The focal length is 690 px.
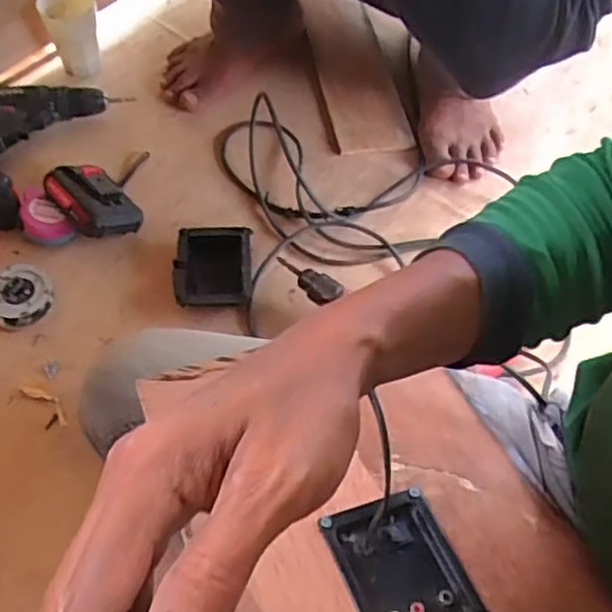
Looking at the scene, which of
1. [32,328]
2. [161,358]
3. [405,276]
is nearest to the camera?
[405,276]

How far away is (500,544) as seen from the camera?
1.559ft

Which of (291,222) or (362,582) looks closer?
(362,582)

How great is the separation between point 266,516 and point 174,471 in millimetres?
33

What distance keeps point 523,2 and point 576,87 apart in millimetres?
525

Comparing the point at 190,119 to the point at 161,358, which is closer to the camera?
the point at 161,358

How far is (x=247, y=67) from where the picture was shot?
0.890 meters

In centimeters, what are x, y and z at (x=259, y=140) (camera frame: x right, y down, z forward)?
(-6.3, -22.1, 90.1)

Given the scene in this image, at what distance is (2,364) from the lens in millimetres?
694

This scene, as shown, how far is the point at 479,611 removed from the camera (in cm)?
44.3

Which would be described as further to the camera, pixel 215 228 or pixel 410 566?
pixel 215 228

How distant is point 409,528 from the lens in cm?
47.5

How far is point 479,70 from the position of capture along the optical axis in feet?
1.609

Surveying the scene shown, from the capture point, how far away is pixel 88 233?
73.0 centimetres

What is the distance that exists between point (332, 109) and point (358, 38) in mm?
183

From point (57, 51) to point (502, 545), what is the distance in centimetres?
80.0

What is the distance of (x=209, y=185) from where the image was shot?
83.6cm

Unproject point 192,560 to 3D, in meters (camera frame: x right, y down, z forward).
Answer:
(-0.036, 0.080, 0.220)

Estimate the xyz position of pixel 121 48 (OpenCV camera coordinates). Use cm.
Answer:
(-25.9, -36.2, 92.6)

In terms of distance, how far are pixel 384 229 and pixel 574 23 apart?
37.3 cm

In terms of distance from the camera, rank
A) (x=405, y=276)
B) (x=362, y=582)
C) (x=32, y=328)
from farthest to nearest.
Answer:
(x=32, y=328)
(x=362, y=582)
(x=405, y=276)

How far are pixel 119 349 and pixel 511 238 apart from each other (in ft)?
1.153

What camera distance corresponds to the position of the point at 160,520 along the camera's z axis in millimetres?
227
